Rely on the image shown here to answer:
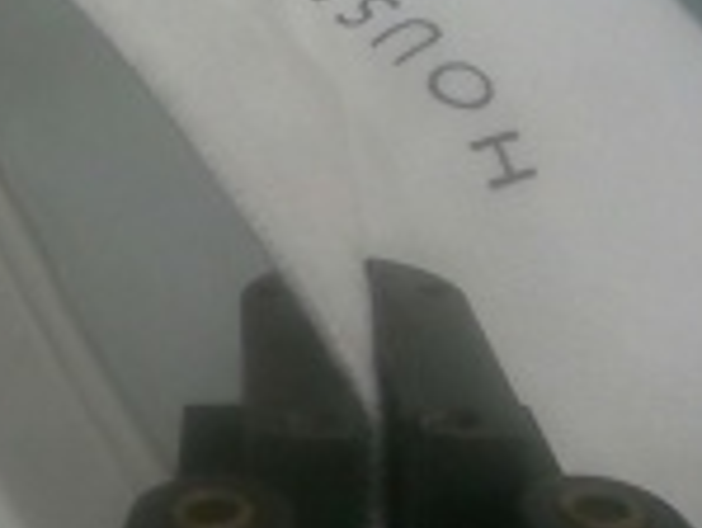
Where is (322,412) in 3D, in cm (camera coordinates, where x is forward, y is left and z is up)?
(8.4, 0.3, -1.2)

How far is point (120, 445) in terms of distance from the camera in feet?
0.446

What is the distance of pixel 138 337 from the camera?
148mm

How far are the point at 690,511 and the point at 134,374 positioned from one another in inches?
3.25

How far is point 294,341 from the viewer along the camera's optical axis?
0.312ft

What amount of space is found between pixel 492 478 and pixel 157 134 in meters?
0.102

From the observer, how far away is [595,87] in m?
0.185

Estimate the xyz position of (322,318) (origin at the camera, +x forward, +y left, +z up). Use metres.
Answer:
(0.096, 0.003, -0.005)

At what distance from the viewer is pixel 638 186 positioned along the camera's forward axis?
17.8 centimetres

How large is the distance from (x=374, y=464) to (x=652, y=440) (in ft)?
0.287

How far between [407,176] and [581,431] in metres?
0.048

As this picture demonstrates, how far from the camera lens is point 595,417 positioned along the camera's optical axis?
159 millimetres

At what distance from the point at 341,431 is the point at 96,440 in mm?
66

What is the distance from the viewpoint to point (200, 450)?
0.275 ft

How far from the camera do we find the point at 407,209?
0.167 metres

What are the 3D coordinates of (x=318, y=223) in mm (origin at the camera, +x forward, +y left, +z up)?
(119, 4, 5)

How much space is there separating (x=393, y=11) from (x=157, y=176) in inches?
2.10

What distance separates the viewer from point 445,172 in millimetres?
171
